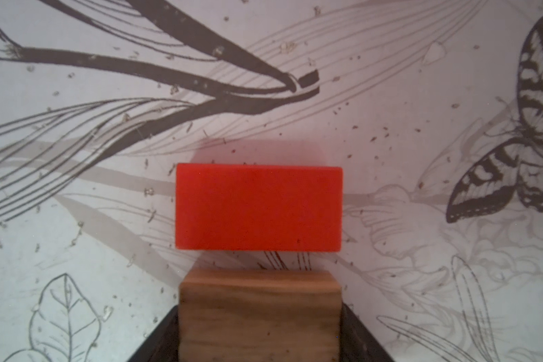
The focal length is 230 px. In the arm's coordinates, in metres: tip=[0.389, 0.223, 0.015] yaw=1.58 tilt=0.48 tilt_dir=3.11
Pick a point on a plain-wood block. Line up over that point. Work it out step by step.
Plain-wood block: at (258, 327)
Where the gripper would land: (260, 319)
Offset right in the picture ≈ -0.001 m
Offset up in the picture ≈ 0.004 m
Picture right, in the arm's axes = (cos(yaw), sin(yaw)) = (cos(1.58), sin(1.58)) = (-0.009, 1.000)
Picture up, in the arm's axes = (-sin(yaw), cos(yaw)) = (-1.000, -0.009)
Move = offset right × picture right + offset up × picture up = -0.001 × (-0.009, 1.000) + 0.004 × (-1.000, -0.009) = (-0.004, -0.001) m
Target = tip + move = (0.389, 0.223) + (-0.004, -0.001) = (0.385, 0.222) m
Length of the move = √((-0.004)² + (-0.001)²) = 0.004 m
Lined up to begin with (within 0.02 m)? 0.004 < 0.02, so yes
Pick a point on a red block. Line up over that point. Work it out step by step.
Red block: at (258, 208)
Where the gripper would land: (260, 319)
Offset right in the picture ≈ -0.002 m
Offset up in the picture ≈ 0.044 m
Picture right, in the arm's axes = (cos(yaw), sin(yaw)) = (cos(1.58), sin(1.58)) = (-0.009, 1.000)
Picture up, in the arm's axes = (-sin(yaw), cos(yaw)) = (-1.000, -0.009)
Move = offset right × picture right + offset up × picture up = -0.002 × (-0.009, 1.000) + 0.044 × (-1.000, -0.009) = (-0.044, -0.002) m
Target = tip + move = (0.389, 0.223) + (-0.044, -0.002) = (0.345, 0.221) m
Length of the move = √((-0.044)² + (-0.002)²) = 0.044 m
Lined up to begin with (within 0.02 m)? 0.044 ≥ 0.02, so no
